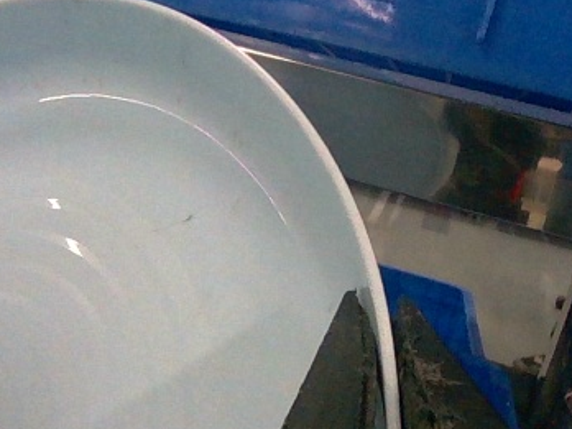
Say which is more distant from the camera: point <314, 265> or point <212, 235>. point <212, 235>
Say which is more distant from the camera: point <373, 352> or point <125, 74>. point <125, 74>
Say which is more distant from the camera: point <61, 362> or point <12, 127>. point <12, 127>
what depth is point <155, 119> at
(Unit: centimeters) 13.4
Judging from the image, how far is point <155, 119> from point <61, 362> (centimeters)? 5.0
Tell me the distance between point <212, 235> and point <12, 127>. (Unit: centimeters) 5.7
